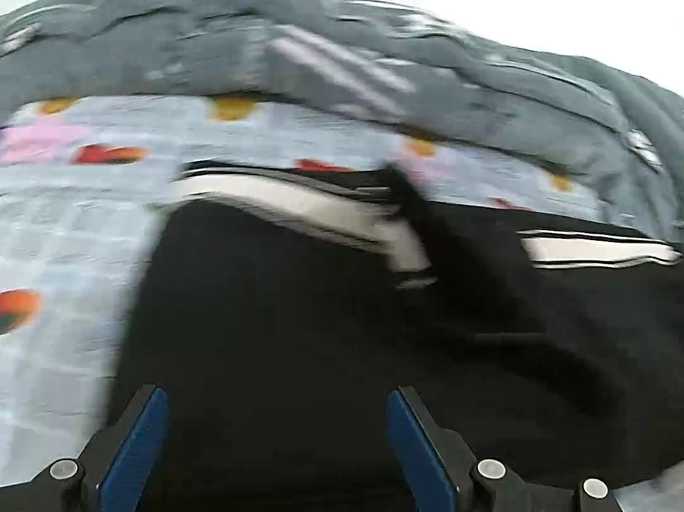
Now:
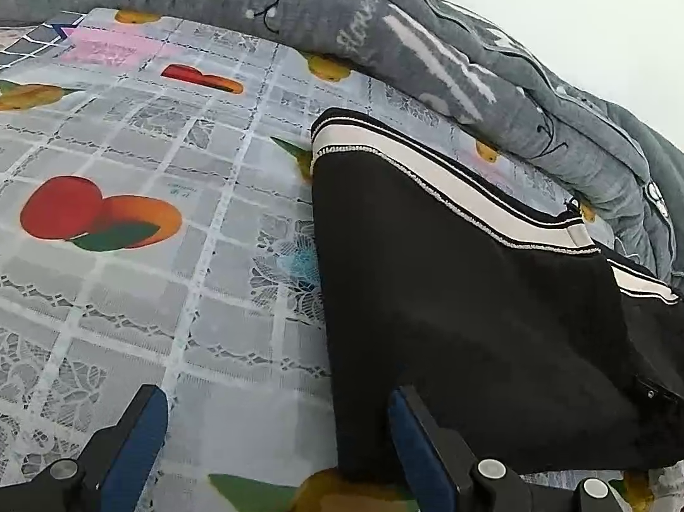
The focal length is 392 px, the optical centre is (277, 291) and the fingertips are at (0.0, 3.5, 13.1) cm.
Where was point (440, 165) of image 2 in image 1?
[298, 191]
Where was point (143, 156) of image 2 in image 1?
[32, 251]
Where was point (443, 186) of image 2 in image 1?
[295, 208]
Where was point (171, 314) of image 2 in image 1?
[21, 384]
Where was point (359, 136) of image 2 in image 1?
[199, 185]
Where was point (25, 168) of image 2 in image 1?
out of view
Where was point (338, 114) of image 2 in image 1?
[191, 167]
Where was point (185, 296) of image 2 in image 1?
[29, 371]
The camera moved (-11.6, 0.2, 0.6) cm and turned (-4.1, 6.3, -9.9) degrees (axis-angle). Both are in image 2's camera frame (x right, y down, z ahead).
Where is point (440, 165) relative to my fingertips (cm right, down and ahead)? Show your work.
In image 1: (298, 191)
Lens distortion: too large to triangulate
Estimated depth ≈ 26.3 cm
Right of the camera ≈ 12.2 cm
Down from the camera ≈ -9.4 cm
Offset = (right, down, depth) - fingertips = (12.2, -9.4, 26.3) - (0.0, 3.5, 13.1) = (12.2, -12.9, 13.2) cm
Is that point where the fingertips would close? no
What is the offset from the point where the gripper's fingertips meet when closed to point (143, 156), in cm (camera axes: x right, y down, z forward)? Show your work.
In image 1: (32, 251)
Lens distortion: too large to triangulate
Estimated depth ≈ 21.3 cm
Right of the camera ≈ -8.0 cm
Down from the camera ≈ -8.0 cm
Offset = (right, down, depth) - fingertips = (-8.0, -8.0, 21.3) - (0.0, 3.5, 13.1) = (-8.0, -11.5, 8.2) cm
Is that point where the fingertips would close? no
